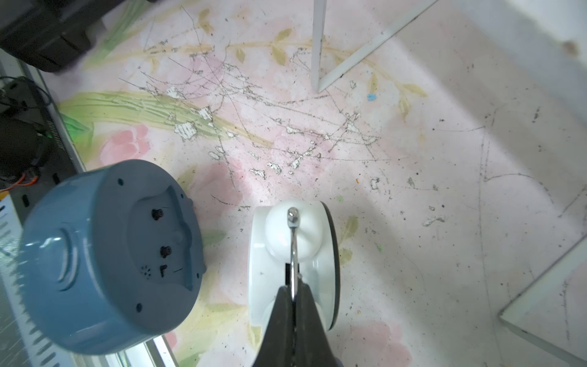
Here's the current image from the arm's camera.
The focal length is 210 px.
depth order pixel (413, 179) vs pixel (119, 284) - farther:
Pixel (413, 179).
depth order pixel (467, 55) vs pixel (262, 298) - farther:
Pixel (467, 55).
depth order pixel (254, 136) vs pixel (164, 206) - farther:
Pixel (254, 136).
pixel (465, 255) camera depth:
20.3 centimetres.
